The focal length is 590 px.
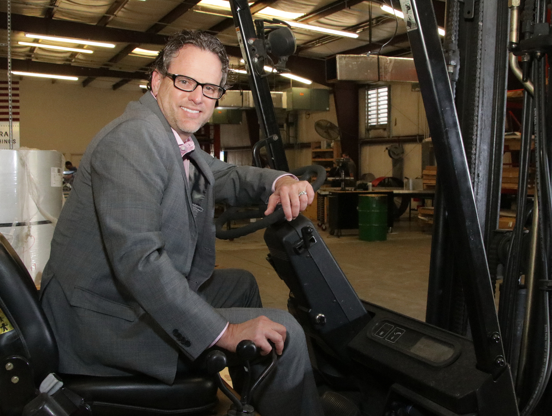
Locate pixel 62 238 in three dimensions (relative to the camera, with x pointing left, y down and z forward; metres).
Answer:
(0.66, 0.09, 1.83)

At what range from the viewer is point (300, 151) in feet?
70.0

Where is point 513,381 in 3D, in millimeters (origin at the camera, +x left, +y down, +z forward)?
(-730, 534, 1776)

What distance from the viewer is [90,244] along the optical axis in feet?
5.86

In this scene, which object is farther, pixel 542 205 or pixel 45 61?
pixel 45 61

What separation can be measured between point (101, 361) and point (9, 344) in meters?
0.26

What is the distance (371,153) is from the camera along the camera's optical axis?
18.0m

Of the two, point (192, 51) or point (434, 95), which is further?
point (192, 51)

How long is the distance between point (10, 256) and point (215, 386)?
2.29 feet

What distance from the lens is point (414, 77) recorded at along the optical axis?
12055 millimetres

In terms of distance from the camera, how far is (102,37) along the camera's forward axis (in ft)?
44.3

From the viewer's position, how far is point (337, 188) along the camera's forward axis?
41.8 ft

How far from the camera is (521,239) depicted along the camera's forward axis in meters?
1.94

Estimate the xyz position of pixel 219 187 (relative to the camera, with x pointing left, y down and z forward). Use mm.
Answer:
(237, -86, 2483)

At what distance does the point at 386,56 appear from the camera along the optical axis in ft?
45.8

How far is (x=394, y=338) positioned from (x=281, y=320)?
18.0 inches

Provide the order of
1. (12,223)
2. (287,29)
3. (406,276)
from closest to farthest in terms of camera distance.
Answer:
(287,29), (12,223), (406,276)

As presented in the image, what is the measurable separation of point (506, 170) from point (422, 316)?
421 cm

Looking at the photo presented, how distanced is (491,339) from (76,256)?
3.96 feet

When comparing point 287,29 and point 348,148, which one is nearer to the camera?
point 287,29

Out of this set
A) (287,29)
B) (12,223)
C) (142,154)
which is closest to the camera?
(142,154)

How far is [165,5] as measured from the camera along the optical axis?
472 inches

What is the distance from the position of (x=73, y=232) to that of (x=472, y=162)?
1458 mm
